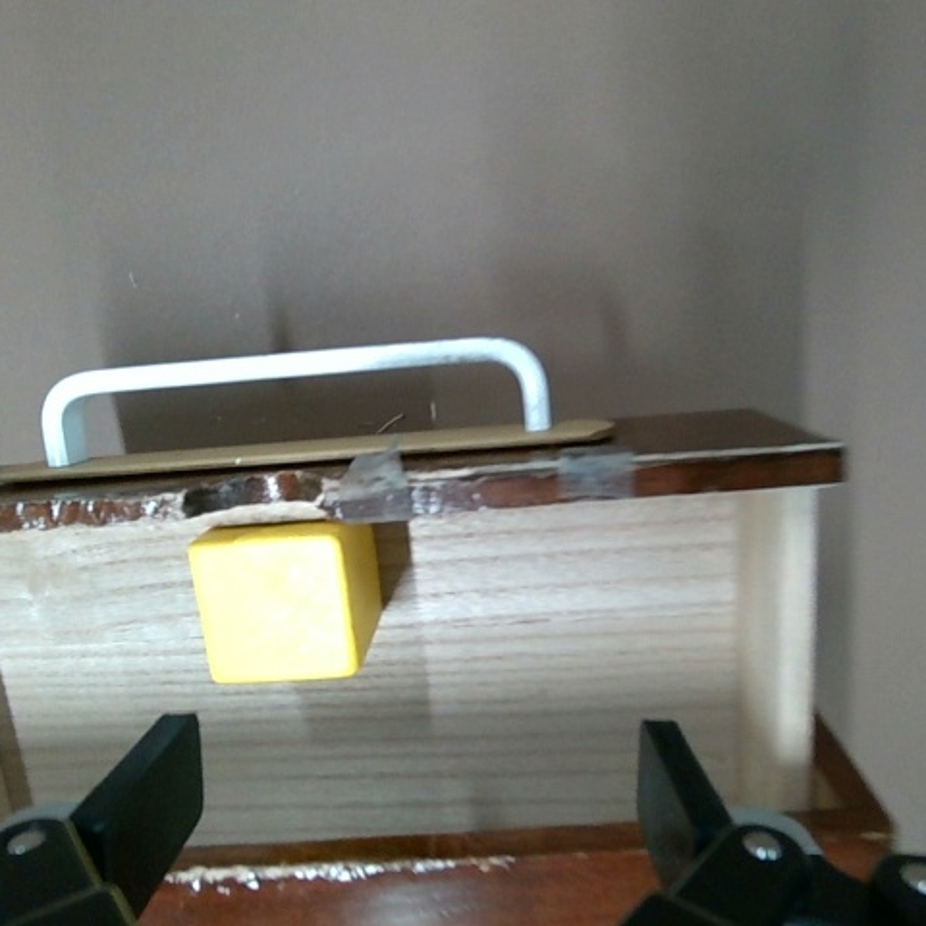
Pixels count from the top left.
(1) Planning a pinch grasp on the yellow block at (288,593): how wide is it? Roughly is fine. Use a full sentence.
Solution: In reality, the yellow block at (288,593) is 6 cm wide.
